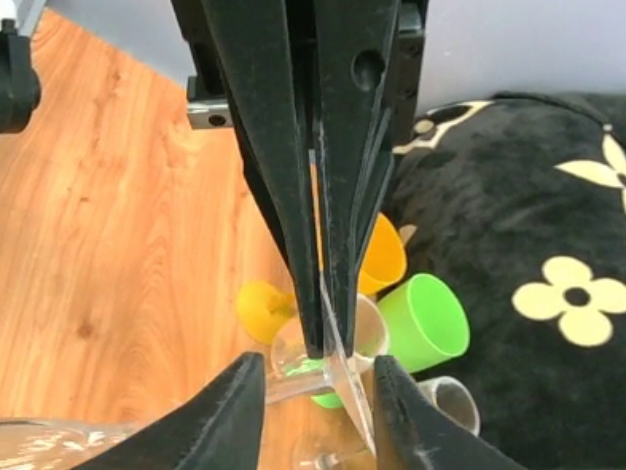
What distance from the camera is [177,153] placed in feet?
2.28

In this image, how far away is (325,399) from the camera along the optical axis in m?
0.65

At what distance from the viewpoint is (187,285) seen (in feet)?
2.01

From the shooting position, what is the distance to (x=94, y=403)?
0.49 m

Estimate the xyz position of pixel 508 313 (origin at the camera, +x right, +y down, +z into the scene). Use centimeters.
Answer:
(19.7, 7.8, 60.9)

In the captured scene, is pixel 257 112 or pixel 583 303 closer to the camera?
pixel 257 112

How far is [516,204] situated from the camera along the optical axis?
2.234 feet

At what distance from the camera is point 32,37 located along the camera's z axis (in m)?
0.65

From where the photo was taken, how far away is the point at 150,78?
729 millimetres

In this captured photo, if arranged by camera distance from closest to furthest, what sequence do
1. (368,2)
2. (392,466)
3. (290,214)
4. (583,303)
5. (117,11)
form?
(392,466) → (368,2) → (290,214) → (583,303) → (117,11)

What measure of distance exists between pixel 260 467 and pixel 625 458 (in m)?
0.33

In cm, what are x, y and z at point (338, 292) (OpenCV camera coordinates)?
(0.7, 1.6, 17.4)

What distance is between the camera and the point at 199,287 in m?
0.62

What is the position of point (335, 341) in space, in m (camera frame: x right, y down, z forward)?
(0.006, 0.030, 0.174)

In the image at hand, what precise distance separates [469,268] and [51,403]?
1.375 ft

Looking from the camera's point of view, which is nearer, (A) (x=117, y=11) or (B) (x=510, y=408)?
(B) (x=510, y=408)

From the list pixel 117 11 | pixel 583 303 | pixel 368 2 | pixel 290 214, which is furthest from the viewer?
pixel 117 11

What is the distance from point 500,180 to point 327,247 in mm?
575

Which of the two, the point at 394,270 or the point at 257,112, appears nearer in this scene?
the point at 257,112

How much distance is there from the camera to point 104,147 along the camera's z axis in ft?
2.08

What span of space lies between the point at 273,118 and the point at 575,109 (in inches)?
28.27

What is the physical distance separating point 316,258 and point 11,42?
1.124 ft
